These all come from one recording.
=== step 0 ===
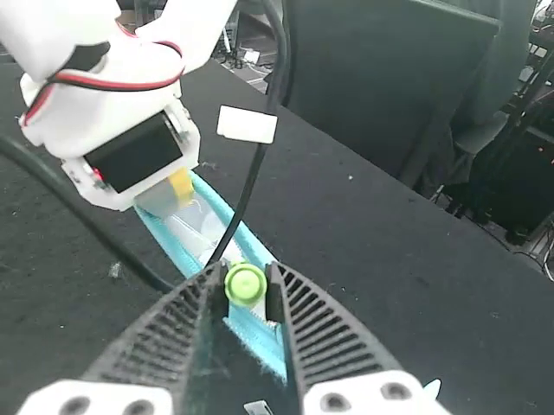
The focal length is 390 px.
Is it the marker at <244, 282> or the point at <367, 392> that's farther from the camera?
The farther one is the marker at <244, 282>.
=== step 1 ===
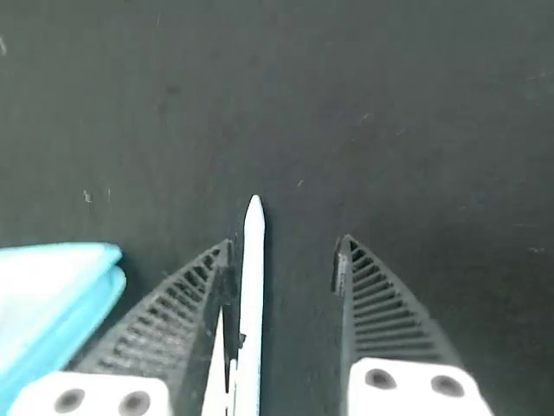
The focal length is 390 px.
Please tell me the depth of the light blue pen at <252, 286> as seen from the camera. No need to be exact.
0.21 m or so.
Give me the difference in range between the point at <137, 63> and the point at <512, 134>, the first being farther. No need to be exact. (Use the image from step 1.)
Around 0.08 m, I think.
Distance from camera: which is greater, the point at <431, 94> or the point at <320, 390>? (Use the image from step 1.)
The farther one is the point at <431, 94>.
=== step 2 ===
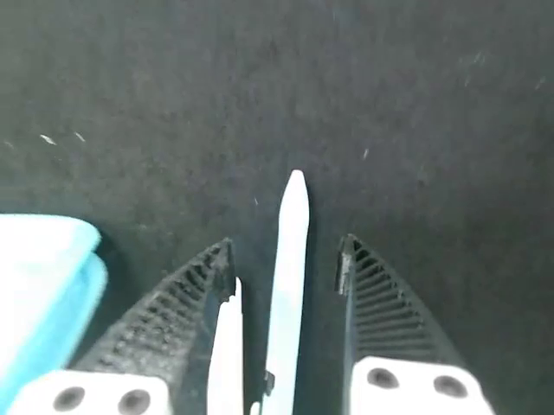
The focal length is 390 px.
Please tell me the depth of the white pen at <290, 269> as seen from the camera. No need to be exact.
About 0.15 m from the camera.
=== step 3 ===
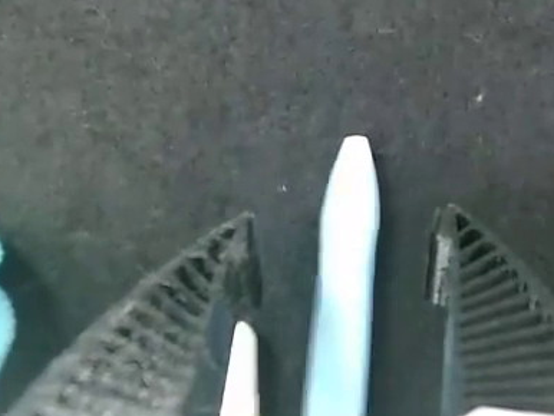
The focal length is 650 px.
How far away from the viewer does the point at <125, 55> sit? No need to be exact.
Estimated at 0.16 m.
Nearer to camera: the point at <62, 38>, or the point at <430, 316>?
The point at <430, 316> is closer.
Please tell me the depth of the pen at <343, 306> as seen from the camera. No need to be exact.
About 0.14 m.
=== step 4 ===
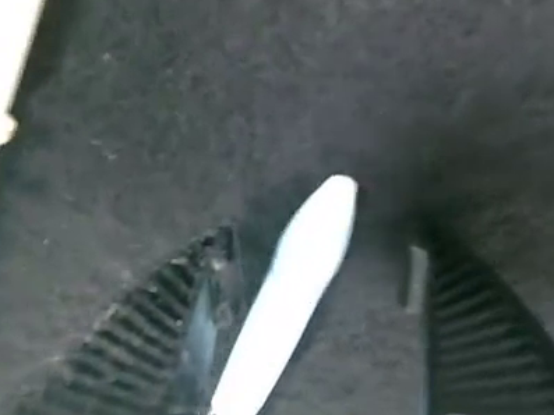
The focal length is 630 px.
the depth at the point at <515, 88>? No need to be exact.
About 0.10 m from the camera.
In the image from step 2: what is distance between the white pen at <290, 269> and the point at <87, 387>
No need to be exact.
Straight line: 0.09 m.
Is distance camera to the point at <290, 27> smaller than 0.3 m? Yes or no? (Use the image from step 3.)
Yes.
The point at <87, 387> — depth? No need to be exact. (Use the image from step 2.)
I'd estimate 0.08 m.
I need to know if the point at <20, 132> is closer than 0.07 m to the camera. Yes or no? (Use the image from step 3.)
No.
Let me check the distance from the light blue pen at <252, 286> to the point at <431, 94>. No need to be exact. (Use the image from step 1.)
Best guess: 0.16 m.
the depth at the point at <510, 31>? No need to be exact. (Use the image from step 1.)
Around 0.25 m.
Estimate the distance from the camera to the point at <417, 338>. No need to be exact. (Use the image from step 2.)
It's 0.09 m away.
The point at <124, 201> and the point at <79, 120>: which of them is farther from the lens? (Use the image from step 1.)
The point at <79, 120> is farther.
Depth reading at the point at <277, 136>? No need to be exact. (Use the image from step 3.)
0.15 m, roughly.
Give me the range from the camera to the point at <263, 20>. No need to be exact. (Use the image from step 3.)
Roughly 0.16 m from the viewpoint.
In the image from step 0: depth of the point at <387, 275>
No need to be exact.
About 0.39 m from the camera.
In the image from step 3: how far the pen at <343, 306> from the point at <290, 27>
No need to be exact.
They're about 0.07 m apart.
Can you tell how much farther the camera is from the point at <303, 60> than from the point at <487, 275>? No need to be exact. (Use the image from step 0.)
0.42 m more distance.
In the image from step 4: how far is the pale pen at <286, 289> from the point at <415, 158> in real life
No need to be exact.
Around 0.04 m.
